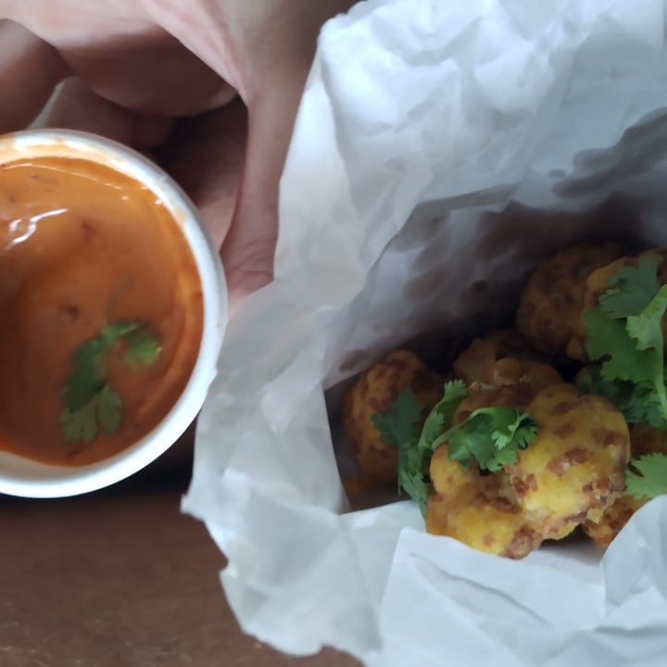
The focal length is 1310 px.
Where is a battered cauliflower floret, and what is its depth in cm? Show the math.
Location: (536, 475)
Endpoints: (434, 533), (625, 423)
Size in pixels = √((625 − 434)² + (533 − 423)²) = 220 px
Actual size ≈ 4.7 cm
Distance from the camera = focal length × actual size ÷ size in pixels = 1310 × 4.7 ÷ 220 = 28.0 cm
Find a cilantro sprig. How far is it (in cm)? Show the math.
Location: (462, 439)
Endpoints: (384, 441), (536, 430)
Size in pixels = √((536 − 384)² + (441 − 430)²) = 152 px
Actual size ≈ 3.4 cm
Distance from the camera = focal length × actual size ÷ size in pixels = 1310 × 3.4 ÷ 152 = 29.3 cm
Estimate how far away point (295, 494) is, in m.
0.287
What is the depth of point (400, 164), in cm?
29.2
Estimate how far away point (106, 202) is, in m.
0.303
